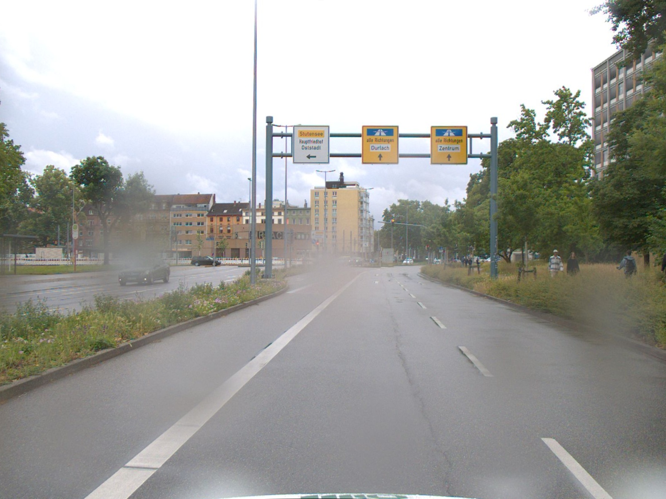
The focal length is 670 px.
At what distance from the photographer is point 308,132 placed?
3187 centimetres

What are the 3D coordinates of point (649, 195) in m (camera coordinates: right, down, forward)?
(20.15, -3.26, 43.18)

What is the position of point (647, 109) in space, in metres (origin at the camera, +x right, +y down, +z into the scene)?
(5.07, -2.16, 10.94)

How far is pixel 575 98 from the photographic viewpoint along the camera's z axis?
59.6 m

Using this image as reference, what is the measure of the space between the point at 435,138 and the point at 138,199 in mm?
46482

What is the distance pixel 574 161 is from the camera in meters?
62.5

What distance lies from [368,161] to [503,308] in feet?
42.8

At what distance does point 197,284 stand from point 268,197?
37.5 ft

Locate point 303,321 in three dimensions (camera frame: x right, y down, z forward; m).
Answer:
(-0.66, 1.53, 14.97)

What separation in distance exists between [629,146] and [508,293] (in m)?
14.7

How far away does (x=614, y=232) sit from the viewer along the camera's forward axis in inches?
1740

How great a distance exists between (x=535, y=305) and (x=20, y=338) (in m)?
14.7

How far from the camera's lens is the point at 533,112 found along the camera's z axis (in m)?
60.4

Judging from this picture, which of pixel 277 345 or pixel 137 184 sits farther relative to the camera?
pixel 137 184

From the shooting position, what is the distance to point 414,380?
27.7ft

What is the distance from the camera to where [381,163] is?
3193 centimetres

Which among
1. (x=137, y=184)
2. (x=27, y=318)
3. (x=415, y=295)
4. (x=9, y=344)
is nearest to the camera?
(x=9, y=344)

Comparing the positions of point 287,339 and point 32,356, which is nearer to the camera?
point 32,356

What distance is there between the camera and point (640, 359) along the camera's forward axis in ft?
34.3

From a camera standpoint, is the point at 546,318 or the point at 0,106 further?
the point at 0,106

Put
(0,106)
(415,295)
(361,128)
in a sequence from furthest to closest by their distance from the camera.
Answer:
(0,106) > (361,128) > (415,295)

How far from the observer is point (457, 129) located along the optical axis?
31994 millimetres

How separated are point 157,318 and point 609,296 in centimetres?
941
